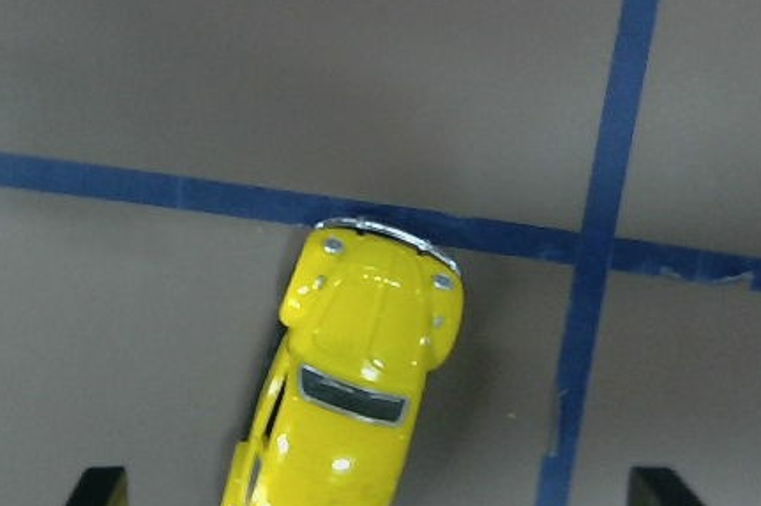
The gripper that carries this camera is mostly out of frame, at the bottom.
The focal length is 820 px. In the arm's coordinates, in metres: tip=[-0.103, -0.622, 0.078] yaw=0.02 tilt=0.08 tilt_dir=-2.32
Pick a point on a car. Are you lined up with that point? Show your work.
Car: at (371, 305)
Spot straight below the gripper: (367, 398)
Offset right in the image: about 0.001 m
Offset up in the image: about 0.021 m
Image right, in the arm's axes = (cos(yaw), sin(yaw)) = (cos(0.02), sin(0.02)) = (1.000, 0.020)
Image up, in the arm's axes = (-sin(yaw), cos(yaw)) = (-0.020, 1.000)
Move = offset right * image right + offset up * image up = 0.001 * (1.000, 0.020) + 0.021 * (-0.020, 1.000) = (0.001, 0.021) m
Target = tip + move = (-0.103, -0.622) + (0.001, 0.021) = (-0.102, -0.601) m
Length of the move = sqrt(0.001^2 + 0.021^2) = 0.021 m
Lined up (within 0.02 m)? 0.021 >= 0.02, so no
